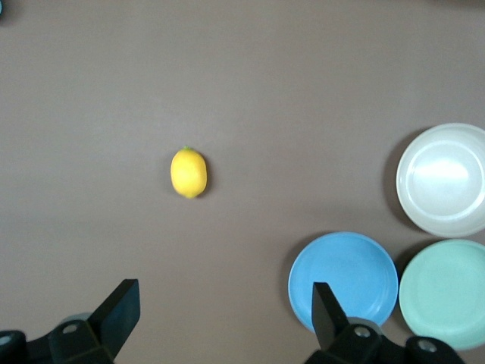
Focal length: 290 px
How far up or down in the gripper frame must the TCP shift to be aligned with the lemon at x=187, y=168, in inches?
Answer:
2.4 in up
Relative to the gripper, how far over to the left or right is the lemon at x=187, y=168, in inches?
Answer:
3.5 in left
Determine whether the plate at x=345, y=259 is within 10 in of the end-effector fingertips. Reply YES or NO.
Answer:
NO
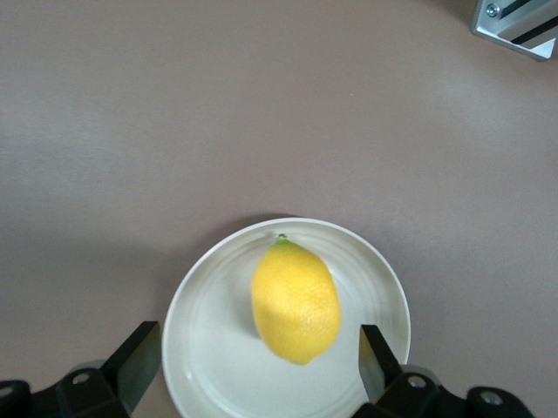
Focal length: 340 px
How far up or down in the gripper frame must the TCP shift to be aligned with the plate at x=221, y=372, in inches?
Answer:
3.0 in down
Relative to the gripper, how far over to the left or right is the plate at x=221, y=372, in inches?
Answer:
1.5 in left
Determine whether the lemon at x=295, y=302 is within 5 in of the end-effector fingertips. Reply YES or NO.
Answer:
YES
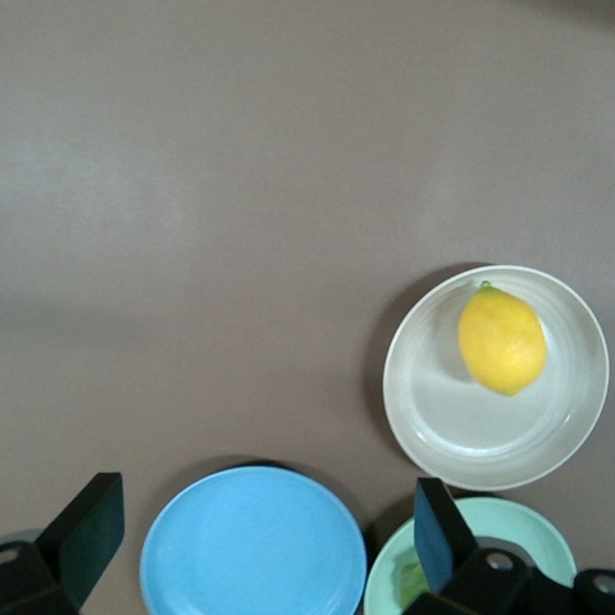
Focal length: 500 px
How far up or down in the gripper frame must the TCP shift to be aligned with the lemon at x=504, y=346, in inches?
Answer:
0.7 in up
Relative to the gripper, how far over to the left or right is the plate at x=478, y=438, in inches?
Answer:
6.7 in right
